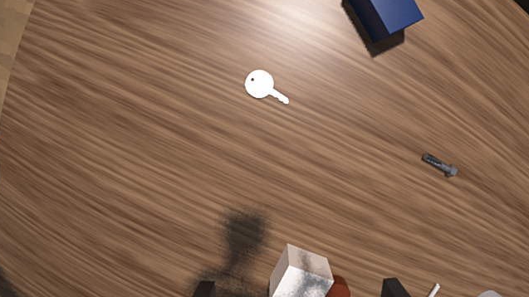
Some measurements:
**Question:** sideways offset the key located at (262, 85) vs gripper
a. 2.5 cm to the right
b. 2.5 cm to the left
**Answer:** b

**Question:** Quick one: fingertip distance to the bolt located at (441, 164)?
a. 14.0 cm
b. 46.5 cm
c. 84.7 cm
d. 25.5 cm
**Answer:** d

**Question:** If I wanted my jaws lined up with the block located at (382, 1), how far would I slide sideways?
a. 7.9 cm to the right
b. 7.9 cm to the left
**Answer:** a

**Question:** How much reach is still needed along the approach axis to get level with the block located at (382, 1)?
a. 15.2 cm
b. 65.8 cm
c. 31.6 cm
d. 7.3 cm
**Answer:** a

